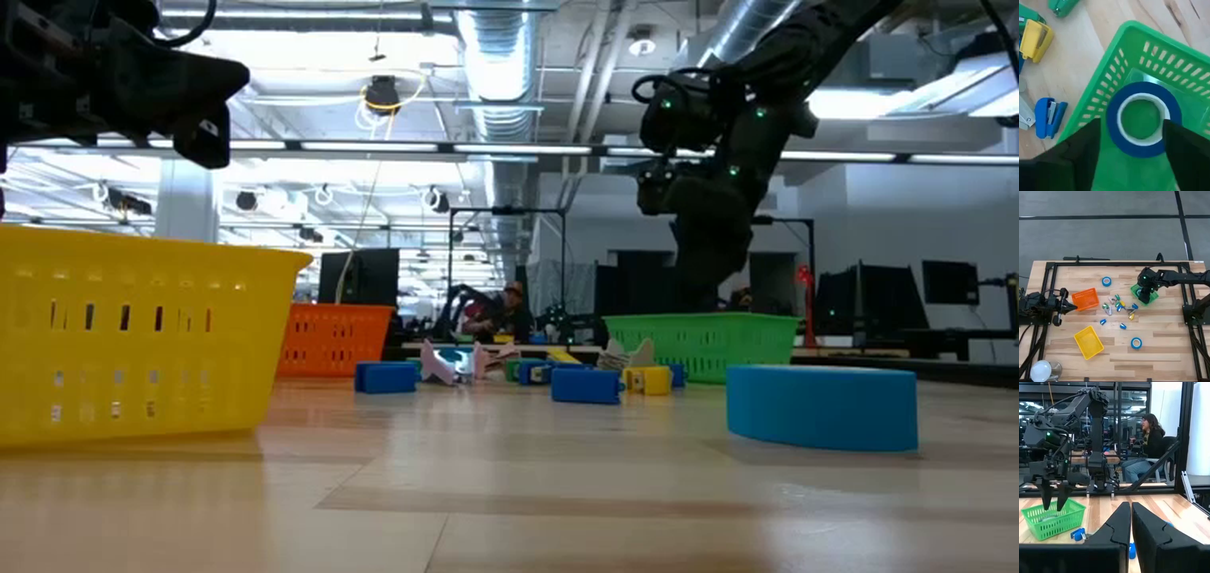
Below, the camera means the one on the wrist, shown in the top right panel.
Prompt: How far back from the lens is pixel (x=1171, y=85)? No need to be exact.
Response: Around 7 inches.

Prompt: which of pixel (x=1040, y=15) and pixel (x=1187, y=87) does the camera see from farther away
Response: Pixel (x=1040, y=15) sits farther back.

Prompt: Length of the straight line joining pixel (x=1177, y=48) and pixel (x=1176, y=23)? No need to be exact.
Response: They're about 3 inches apart.

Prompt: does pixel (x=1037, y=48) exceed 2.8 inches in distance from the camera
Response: Yes.

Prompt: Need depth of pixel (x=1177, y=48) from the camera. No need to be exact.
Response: Somewhere near 5 inches.

